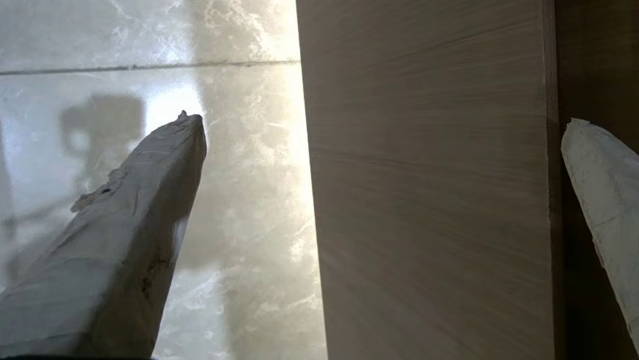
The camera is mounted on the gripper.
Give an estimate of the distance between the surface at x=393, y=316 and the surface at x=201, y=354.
41.1 cm
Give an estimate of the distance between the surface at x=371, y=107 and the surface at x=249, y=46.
36.1 cm
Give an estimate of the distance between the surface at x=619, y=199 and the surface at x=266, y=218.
54.6 cm
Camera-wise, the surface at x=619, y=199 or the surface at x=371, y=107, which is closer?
the surface at x=619, y=199
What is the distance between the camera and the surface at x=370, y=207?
29.4 cm
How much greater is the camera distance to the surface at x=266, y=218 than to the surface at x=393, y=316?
34.2 cm
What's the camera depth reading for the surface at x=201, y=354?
61.2 cm
